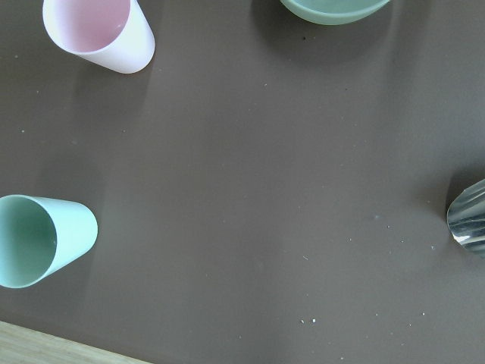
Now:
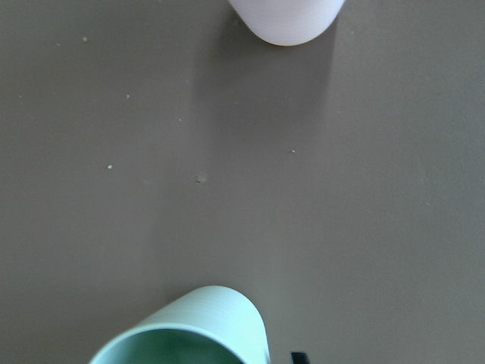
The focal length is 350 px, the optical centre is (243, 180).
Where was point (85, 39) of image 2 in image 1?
[16, 56]
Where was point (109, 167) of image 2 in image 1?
[22, 131]
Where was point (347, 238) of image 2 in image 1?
[147, 181]
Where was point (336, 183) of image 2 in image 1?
[145, 150]
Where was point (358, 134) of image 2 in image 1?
[158, 125]
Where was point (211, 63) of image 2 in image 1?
[85, 78]
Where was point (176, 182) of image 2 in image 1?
[59, 143]
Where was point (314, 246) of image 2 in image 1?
[130, 184]
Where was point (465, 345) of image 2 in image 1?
[202, 242]
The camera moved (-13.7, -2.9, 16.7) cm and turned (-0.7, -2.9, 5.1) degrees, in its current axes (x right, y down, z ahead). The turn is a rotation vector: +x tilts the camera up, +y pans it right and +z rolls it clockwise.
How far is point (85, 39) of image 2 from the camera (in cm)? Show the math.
Match in image 1: (16, 56)
Lens distortion: small
Without the rotation = (16, 56) rotated by (0.7, 2.9, -5.1) degrees = (30, 75)
Disparity in x = 30 - 85 = -55 px
Pixels from centre = 30 - 243 = -213 px
Depth = (focal length * move right - pixels from centre * move ahead) / disparity = (350 * (-13.7) - (-213) * 16.7) / (-55) = (-4795 - (-3557.1)) / (-55) = -1237.9 / (-55) = 22.5 cm
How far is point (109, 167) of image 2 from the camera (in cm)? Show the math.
Match in image 1: (22, 131)
Lens distortion: small
Without the rotation = (22, 131) rotated by (0.7, 2.9, -5.1) degrees = (42, 147)
Disparity in x = 42 - 109 = -67 px
Pixels from centre = 42 - 243 = -201 px
Depth = (focal length * move right - pixels from centre * move ahead) / disparity = (350 * (-13.7) - (-201) * 16.7) / (-67) = (-4795 - (-3356.7)) / (-67) = -1438.3 / (-67) = 21.5 cm
